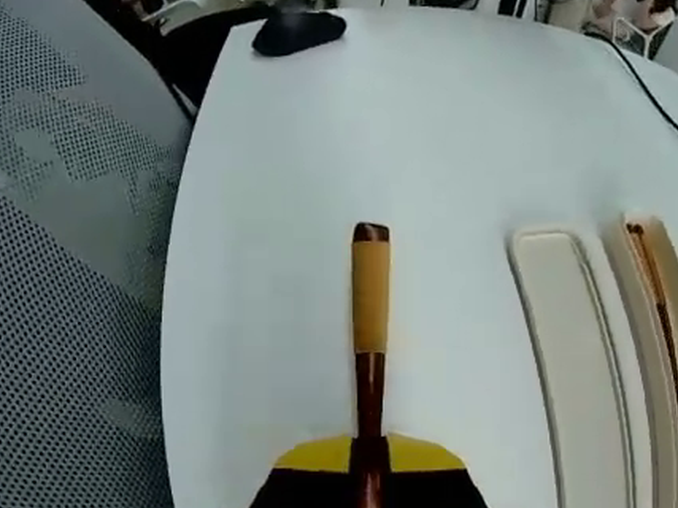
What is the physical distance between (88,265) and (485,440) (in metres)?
0.243

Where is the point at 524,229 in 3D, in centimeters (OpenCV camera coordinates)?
(11.4, -1.7, 18.5)

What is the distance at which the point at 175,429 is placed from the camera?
0.478 ft

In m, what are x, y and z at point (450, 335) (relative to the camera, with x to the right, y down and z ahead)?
(0.056, 0.041, 0.160)

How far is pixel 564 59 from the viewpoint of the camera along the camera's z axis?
0.303 meters

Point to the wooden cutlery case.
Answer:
(669, 377)

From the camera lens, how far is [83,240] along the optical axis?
16.6 centimetres

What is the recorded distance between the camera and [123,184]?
204 millimetres

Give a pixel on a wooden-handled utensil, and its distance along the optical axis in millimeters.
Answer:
[369, 332], 128 millimeters

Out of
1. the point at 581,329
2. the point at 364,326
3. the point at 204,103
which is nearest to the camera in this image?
the point at 364,326

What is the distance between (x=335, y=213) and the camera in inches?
7.88

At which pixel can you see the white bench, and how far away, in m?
[440,154], 0.219 m

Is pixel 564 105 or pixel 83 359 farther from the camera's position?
pixel 564 105

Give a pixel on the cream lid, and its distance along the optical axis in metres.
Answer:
(573,392), 0.137 metres

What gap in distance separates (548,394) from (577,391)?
20 mm

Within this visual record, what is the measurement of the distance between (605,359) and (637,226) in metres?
0.112

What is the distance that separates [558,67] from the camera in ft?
0.954

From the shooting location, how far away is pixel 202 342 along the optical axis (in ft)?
0.552

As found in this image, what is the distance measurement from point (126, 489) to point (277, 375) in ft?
0.395

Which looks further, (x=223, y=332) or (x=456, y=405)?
(x=223, y=332)

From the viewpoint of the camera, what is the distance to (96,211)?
0.587 feet
